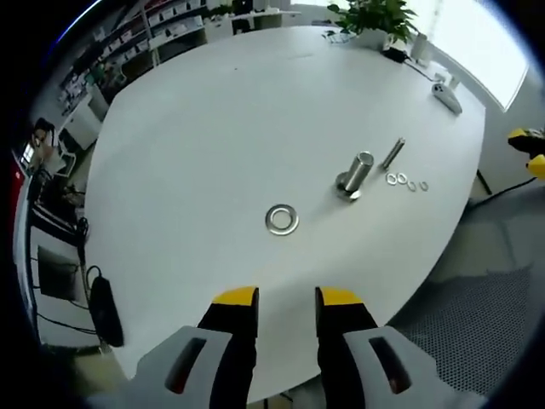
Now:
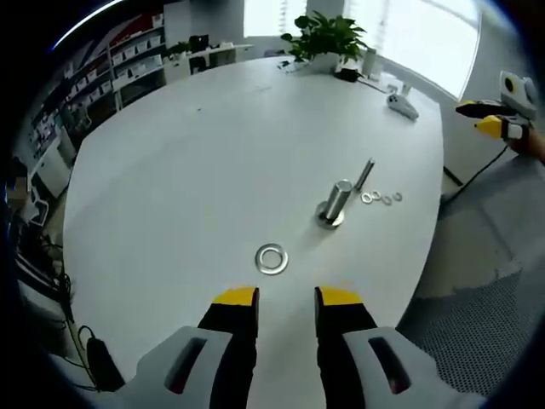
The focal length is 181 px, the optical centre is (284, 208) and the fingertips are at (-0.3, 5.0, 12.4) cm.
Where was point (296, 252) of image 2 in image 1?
[308, 216]
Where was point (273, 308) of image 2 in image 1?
[276, 268]
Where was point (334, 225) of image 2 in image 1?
[352, 198]
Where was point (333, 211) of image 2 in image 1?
[352, 184]
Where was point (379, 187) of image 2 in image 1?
[406, 172]
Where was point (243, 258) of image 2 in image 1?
[255, 215]
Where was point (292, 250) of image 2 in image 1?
[304, 214]
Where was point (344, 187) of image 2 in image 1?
[366, 159]
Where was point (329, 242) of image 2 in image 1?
[345, 214]
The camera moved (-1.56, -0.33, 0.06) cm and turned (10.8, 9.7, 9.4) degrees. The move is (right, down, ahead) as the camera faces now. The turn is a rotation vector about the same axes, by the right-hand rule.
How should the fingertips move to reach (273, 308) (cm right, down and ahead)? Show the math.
In image 1: (276, 268)
Lens distortion: large, but it has little effect on this depth
Corrected for the turn = (276, 268) rotated by (-10.8, -9.7, -9.4) degrees = (257, 314)
Disparity in x = 257 - 273 = -16 px
Pixels from centre = 257 - 284 = -27 px
Depth = (focal length · move right - pixels from centre · move ahead) / disparity = (181 · (-1.56) - (-27) · 0.06) / (-16) = (-282.36 - (-1.62)) / (-16) = -280.74 / (-16) = 17.5 cm
Right of the camera ≈ -1.1 cm
Down from the camera ≈ 10.8 cm
Offset = (right, down, depth) - fingertips = (-1.1, 10.8, 17.5) - (-0.3, 5.0, 12.4) = (-0.8, 5.8, 5.1) cm
Would the fingertips close on that exact spot? no
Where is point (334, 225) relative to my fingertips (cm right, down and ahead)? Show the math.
In image 1: (352, 198)
Lens distortion: too large to triangulate
Depth ≈ 21.5 cm
Right of the camera ≈ 6.1 cm
Down from the camera ≈ 2.1 cm
Offset = (right, down, depth) - fingertips = (6.1, 2.1, 21.5) - (-0.3, 5.0, 12.4) = (6.4, -2.9, 9.1) cm
Would the fingertips close on that exact spot? no
